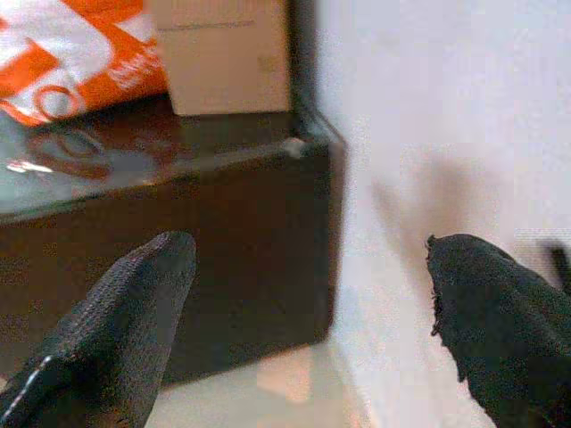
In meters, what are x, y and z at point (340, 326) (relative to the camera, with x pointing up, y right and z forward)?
(-0.273, 0.127, 0.840)

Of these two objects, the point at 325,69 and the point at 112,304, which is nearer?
the point at 112,304

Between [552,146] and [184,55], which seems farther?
[184,55]

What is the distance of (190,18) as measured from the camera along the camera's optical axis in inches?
17.71

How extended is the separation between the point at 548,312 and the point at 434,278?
0.03 meters

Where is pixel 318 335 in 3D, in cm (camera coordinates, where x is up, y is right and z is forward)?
(-29.1, 7.6, 83.4)

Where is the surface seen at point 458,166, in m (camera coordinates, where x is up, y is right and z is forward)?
(0.036, 0.142, 0.298)

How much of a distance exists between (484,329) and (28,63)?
0.62 meters

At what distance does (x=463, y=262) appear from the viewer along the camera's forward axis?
8.7 centimetres

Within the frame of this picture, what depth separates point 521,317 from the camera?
0.07 meters

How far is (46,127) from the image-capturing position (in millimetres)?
562

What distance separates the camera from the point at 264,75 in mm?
499

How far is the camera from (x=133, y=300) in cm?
6.6

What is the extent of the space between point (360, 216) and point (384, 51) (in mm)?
253

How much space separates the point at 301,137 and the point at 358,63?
11.6 centimetres

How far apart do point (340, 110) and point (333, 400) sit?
0.61 metres

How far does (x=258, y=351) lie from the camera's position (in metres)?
0.81

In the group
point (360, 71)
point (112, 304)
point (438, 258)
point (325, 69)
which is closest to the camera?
point (112, 304)

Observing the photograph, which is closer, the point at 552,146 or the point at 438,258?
the point at 438,258

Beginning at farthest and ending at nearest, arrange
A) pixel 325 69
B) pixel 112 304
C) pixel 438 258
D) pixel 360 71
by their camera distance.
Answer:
1. pixel 325 69
2. pixel 360 71
3. pixel 438 258
4. pixel 112 304

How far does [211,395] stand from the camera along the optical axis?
0.81 metres

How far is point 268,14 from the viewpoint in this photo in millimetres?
443

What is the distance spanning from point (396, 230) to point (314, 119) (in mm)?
196
